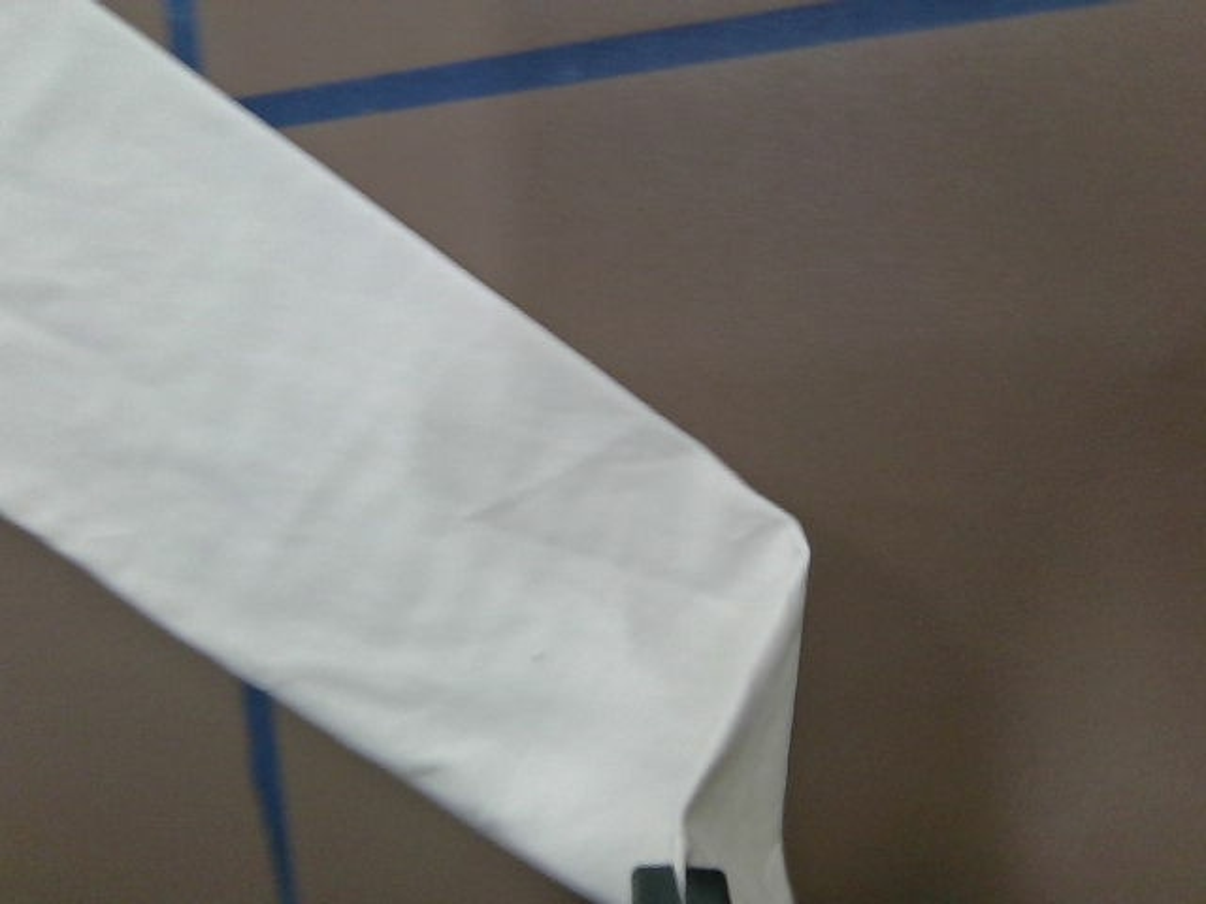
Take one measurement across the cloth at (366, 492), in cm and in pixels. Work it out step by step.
Actual span ≈ 13.3 cm
Endpoints: (237, 673), (504, 301)
Span in the image = √((504 - 237)² + (673 - 301)²) = 458 px
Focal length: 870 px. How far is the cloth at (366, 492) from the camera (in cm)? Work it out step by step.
Distance = focal length × actual span / span in the image = 870 × 13.3 / 458 = 25.3 cm
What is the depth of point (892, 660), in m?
0.222
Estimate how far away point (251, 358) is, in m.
0.246
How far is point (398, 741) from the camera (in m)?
0.243
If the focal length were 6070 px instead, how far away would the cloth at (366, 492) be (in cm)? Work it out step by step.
Distance = focal length × actual span / span in the image = 6070 × 13.3 / 458 = 176.3 cm
